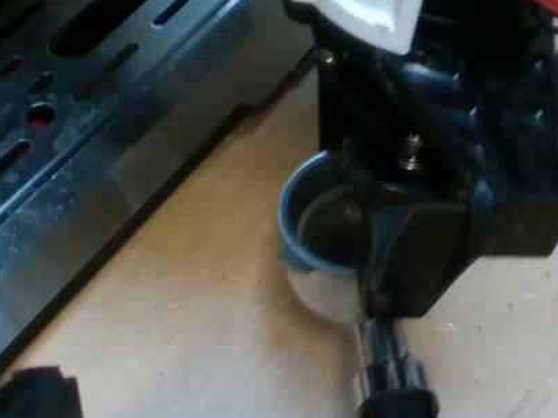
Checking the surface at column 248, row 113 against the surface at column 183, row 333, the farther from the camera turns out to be the surface at column 248, row 113.
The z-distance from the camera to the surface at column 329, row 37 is 0.228 m.
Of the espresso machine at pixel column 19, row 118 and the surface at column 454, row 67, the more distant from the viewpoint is the espresso machine at pixel column 19, row 118.
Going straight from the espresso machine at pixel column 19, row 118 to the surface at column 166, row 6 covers 0.078 m.
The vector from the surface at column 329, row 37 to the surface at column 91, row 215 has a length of 0.124 m.
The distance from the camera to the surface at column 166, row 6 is 0.350 m.
